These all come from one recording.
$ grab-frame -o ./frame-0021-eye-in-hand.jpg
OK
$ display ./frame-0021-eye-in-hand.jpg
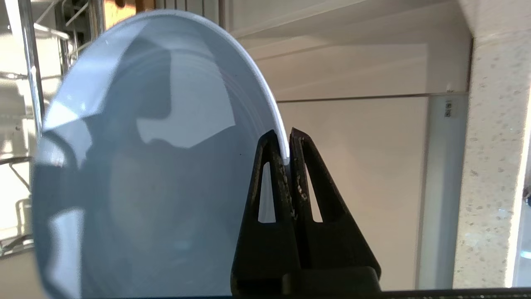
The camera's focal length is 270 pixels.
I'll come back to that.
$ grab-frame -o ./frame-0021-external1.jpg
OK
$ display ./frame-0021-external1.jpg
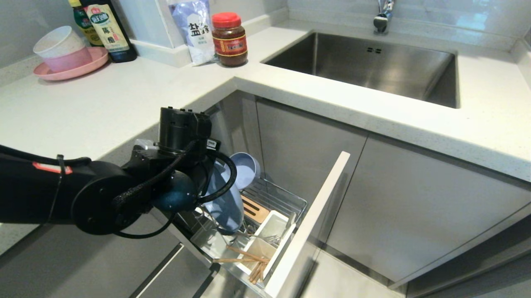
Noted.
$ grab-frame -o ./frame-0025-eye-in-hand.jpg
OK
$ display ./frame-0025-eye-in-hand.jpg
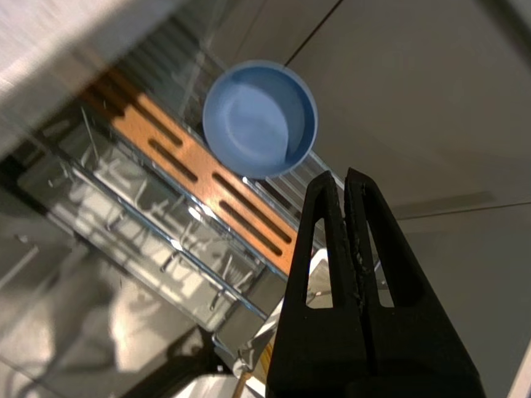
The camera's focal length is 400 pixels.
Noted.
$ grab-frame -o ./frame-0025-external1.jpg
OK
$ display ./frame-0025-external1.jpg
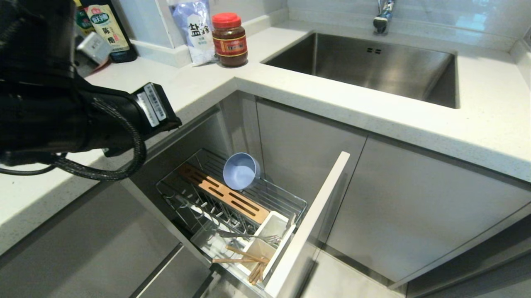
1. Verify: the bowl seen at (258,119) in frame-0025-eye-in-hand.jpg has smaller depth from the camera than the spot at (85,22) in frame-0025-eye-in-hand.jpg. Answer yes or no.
No
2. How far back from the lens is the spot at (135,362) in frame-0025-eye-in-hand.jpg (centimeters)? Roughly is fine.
89
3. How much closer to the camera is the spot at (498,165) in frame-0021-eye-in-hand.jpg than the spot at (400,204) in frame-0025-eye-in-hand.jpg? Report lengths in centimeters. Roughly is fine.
39
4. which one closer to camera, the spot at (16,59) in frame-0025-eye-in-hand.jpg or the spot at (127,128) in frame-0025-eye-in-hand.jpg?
spot at (16,59) in frame-0025-eye-in-hand.jpg
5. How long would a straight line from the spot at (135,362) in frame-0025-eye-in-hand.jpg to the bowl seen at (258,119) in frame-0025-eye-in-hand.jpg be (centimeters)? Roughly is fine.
68
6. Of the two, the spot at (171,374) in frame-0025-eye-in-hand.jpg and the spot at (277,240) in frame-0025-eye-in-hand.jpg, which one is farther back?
spot at (171,374) in frame-0025-eye-in-hand.jpg
